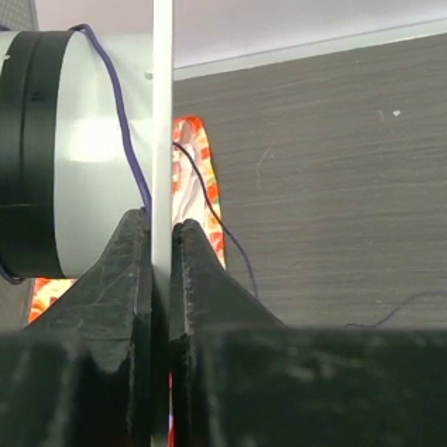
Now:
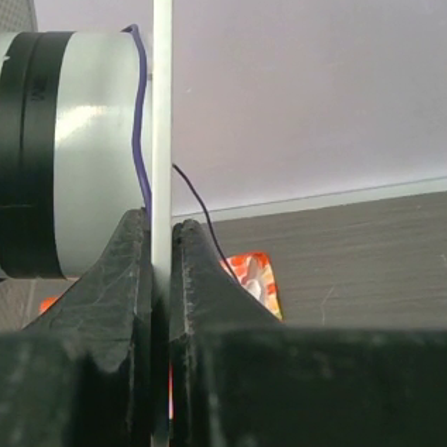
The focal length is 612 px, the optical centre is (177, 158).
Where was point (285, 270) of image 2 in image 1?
[219, 133]
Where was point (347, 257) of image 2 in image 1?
[283, 117]
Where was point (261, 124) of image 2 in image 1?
out of view
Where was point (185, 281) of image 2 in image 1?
on the gripper
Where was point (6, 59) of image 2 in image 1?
moved
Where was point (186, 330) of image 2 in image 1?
on the gripper
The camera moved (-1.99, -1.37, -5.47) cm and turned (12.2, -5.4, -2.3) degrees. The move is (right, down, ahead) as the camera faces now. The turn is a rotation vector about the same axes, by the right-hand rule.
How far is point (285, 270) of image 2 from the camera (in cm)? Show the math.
Same point in image 1: (219, 133)
Lens distortion: small
Without the rotation = (219, 133) rotated by (-12.2, 5.4, 2.3) degrees = (277, 268)
Parallax in x = 277 − 285 = -8 px, too small to triangulate
Estimated depth ≈ 84.6 cm
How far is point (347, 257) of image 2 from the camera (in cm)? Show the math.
Same point in image 1: (283, 117)
Lens distortion: small
Without the rotation = (283, 117) rotated by (-12.2, 5.4, 2.3) degrees = (344, 254)
Parallax in x = 344 − 347 = -3 px, too small to triangulate
Estimated depth ≈ 81.0 cm
